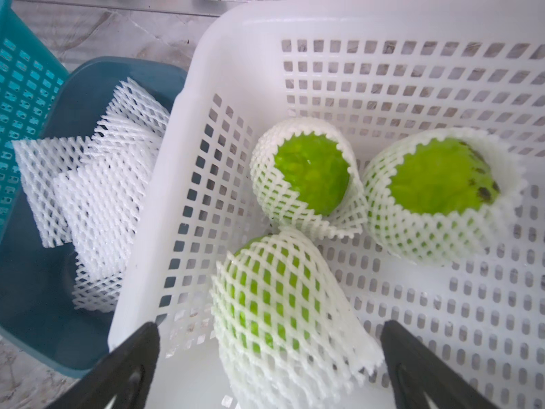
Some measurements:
> Tell me which of point column 427, row 332 and the white basket at column 232, row 42 is more distant from the lens.
point column 427, row 332
> Tell me which of point column 258, row 250 and point column 224, row 198 is more distant from the lens.
point column 224, row 198
> What's the camera's distance to point column 356, row 44?
0.140 m
> What's the depth of point column 371, row 233 in this frame?
0.159 m
> What's the range from the camera to point column 177, row 344?
0.142 m
> Please tell me the depth of point column 204, row 70 as seen from the camera.
0.140 m
